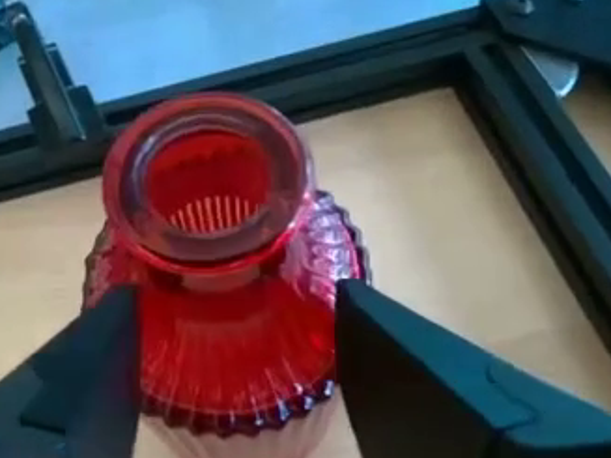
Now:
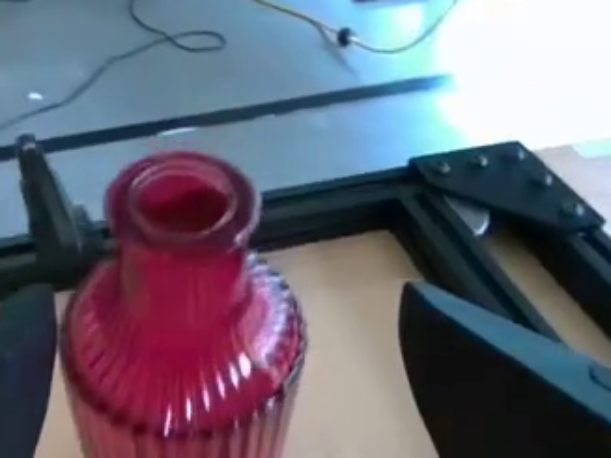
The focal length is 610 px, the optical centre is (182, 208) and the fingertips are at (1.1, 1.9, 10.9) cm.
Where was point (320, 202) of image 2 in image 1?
[365, 64]
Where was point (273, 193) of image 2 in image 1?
[312, 53]
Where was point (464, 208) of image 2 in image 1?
[546, 61]
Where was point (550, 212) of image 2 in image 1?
out of view
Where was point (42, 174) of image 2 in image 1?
[36, 54]
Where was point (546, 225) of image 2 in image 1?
out of view
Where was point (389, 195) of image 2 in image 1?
[451, 48]
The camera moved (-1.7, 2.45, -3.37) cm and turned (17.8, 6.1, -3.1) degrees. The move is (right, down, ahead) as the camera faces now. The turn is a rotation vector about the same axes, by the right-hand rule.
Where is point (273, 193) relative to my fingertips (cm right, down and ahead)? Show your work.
In image 1: (312, 53)
Lens distortion: small
With the camera's turn undone = (312, 53) rotated by (-17.8, -6.1, 3.1) degrees = (245, 252)
Parallax in y = 252 − 193 = 59 px
Pixels from centre = 252 − 208 = 44 px
Depth = (focal length × move down − pixels from centre × move ahead) ÷ parallax = (610 × 2.45 − 44 × (-3.37)) ÷ 59 = (1494.5 − (-148.28)) ÷ 59 = 1642.78 ÷ 59 = 27.8 cm
Right of the camera = (x − centre x) × depth ÷ focal length = (273 − 182) × 27.8 ÷ 610 = 4.1 cm
Down from the camera = (y − centre y) × depth ÷ focal length = (193 − 208) × 27.8 ÷ 610 = -0.7 cm
Offset = (right, down, depth) − fingertips = (4.1, -0.7, 27.8) − (1.1, 1.9, 10.9) = (3.0, -2.6, 16.9) cm
Between the fingers? no
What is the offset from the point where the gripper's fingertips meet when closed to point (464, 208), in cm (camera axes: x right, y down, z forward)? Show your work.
In image 1: (546, 61)
Lens distortion: small
With the camera's turn undone = (546, 61) rotated by (-17.8, -6.1, 3.1) degrees = (458, 273)
Parallax in y = 273 − 208 = 65 px
Pixels from centre = 273 − 208 = 65 px
Depth = (focal length × move down − pixels from centre × move ahead) ÷ parallax = (610 × 2.45 − 65 × (-3.37)) ÷ 65 = (1494.5 − (-219.05)) ÷ 65 = 1713.55 ÷ 65 = 26.4 cm
Right of the camera = (x − centre x) × depth ÷ focal length = (464 − 182) × 26.4 ÷ 610 = 12.2 cm
Down from the camera = (y − centre y) × depth ÷ focal length = (208 − 208) × 26.4 ÷ 610 = 0.0 cm
Offset = (right, down, depth) − fingertips = (12.2, 0.0, 26.4) − (1.1, 1.9, 10.9) = (11.1, -1.9, 15.5) cm
Between the fingers? no
